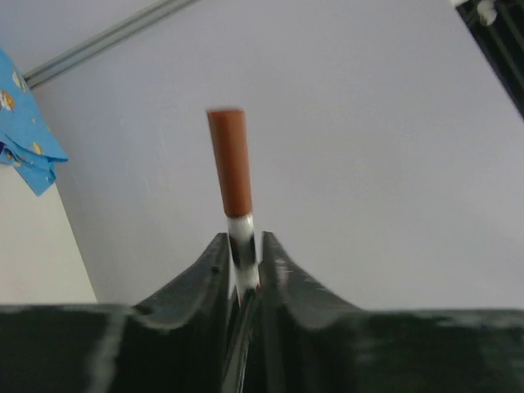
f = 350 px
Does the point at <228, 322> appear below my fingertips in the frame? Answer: yes
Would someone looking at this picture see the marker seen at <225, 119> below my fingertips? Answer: no
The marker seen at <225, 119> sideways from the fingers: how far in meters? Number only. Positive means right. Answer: -0.005
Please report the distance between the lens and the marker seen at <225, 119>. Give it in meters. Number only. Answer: 0.110
